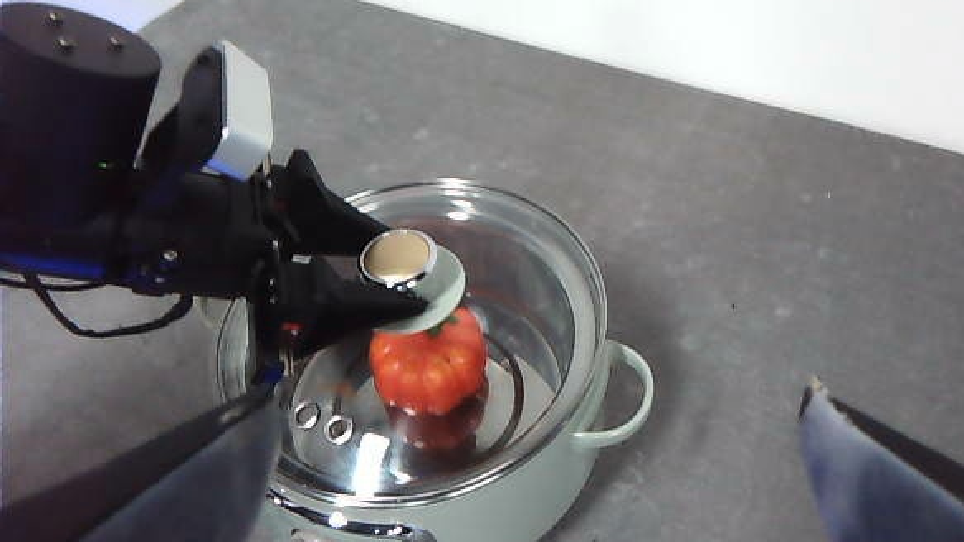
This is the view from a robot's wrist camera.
**Which way is the pot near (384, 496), left or right of the gripper jaws?**
left

**How far apart are the fingertips and the lid near (483, 438)? No need to be exact.**
16 inches

**Report the distance the pot lies ahead of the fingertips along the gripper's heading. No need to be exact.**
8 inches

**in the cam frame, jaws up or down toward the pot**
down

